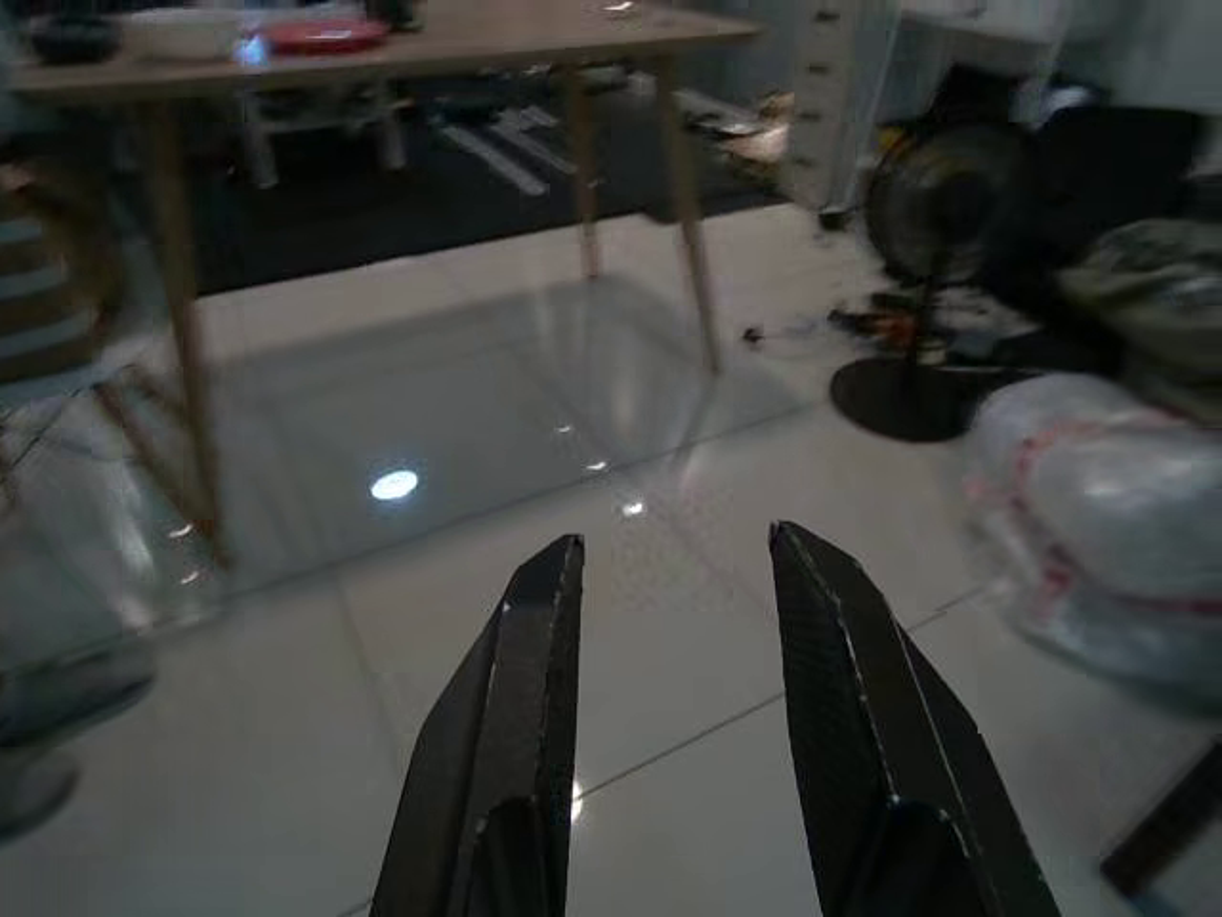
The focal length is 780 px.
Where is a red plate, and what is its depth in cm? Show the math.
Pixel: (329, 37)
Edge pixels: (264, 37), (384, 37)
Size in the image = 384 - 264 = 120 px
Actual size: about 18.2 cm
Depth = focal length * actual size / size in the image = 780 * 18.2 / 120 = 118.3 cm
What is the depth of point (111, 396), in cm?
112.8
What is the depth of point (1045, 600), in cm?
121.3
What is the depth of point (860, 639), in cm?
8.2
